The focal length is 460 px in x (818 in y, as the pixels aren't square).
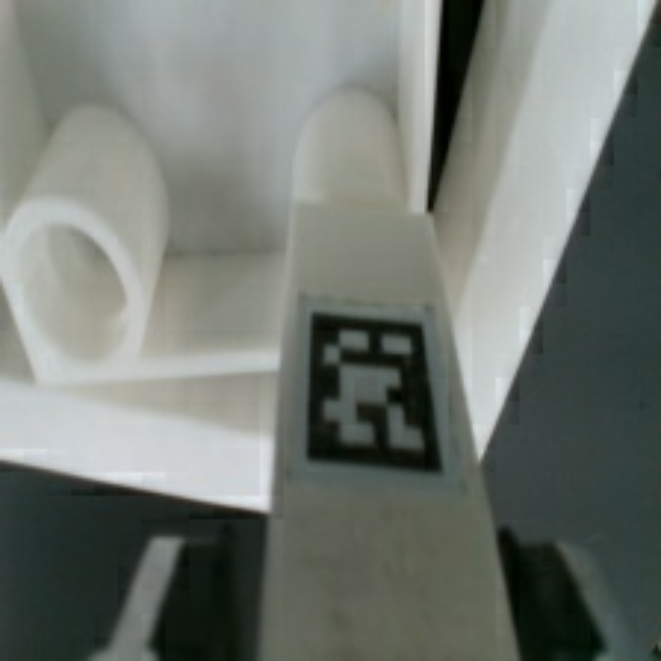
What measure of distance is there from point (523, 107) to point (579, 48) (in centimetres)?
1.2

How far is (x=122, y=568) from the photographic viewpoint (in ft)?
0.690

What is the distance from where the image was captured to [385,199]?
0.364ft

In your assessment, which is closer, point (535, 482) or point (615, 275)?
point (615, 275)

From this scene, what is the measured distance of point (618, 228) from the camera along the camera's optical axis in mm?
147

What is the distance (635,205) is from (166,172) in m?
0.141

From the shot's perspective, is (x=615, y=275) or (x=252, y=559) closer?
(x=615, y=275)

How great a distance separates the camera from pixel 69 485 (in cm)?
18.7

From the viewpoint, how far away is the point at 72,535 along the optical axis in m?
0.200

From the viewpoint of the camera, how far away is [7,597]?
0.715ft

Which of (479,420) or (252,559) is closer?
(479,420)

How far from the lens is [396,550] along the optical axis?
0.221 ft

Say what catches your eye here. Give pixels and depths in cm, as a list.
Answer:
- post [373, 355]: 8.2 cm

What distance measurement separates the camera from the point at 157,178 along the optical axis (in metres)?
0.132

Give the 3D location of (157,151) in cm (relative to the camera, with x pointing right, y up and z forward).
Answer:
(-5.0, 2.8, 13.2)

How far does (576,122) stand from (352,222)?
49 mm

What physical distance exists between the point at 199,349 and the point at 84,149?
0.040 meters

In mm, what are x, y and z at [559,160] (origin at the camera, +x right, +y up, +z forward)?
(49, 20, 103)
